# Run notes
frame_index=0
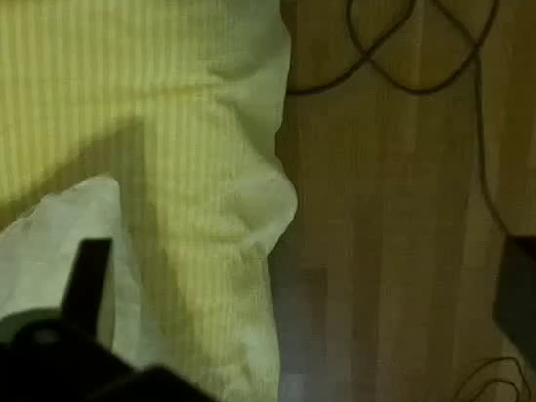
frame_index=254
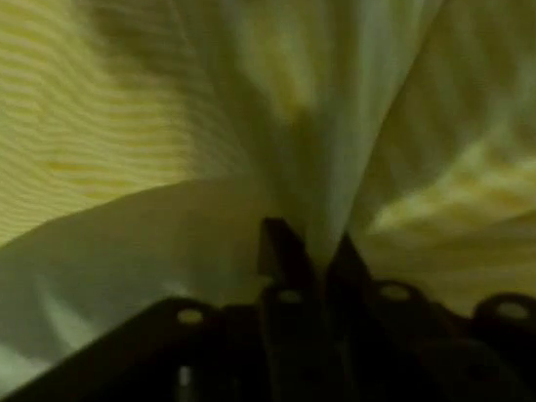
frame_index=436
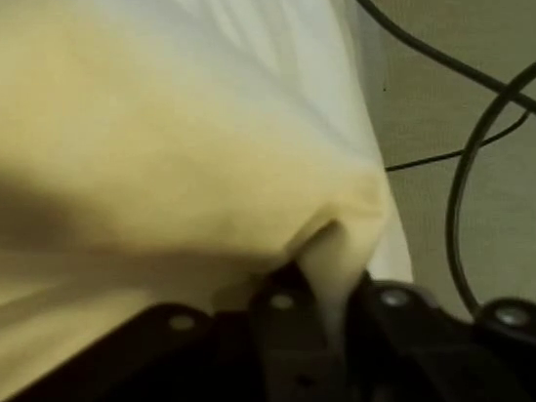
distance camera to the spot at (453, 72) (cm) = 98.2
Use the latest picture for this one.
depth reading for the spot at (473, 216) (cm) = 103.1
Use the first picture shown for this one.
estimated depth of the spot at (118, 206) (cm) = 37.4
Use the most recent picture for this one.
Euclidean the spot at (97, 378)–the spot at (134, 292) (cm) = 5.7
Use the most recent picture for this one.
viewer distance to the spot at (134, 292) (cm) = 15.8
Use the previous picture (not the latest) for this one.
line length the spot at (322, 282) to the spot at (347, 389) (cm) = 4.8
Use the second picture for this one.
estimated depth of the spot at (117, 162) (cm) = 31.0
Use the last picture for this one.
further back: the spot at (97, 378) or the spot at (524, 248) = spot at (524, 248)
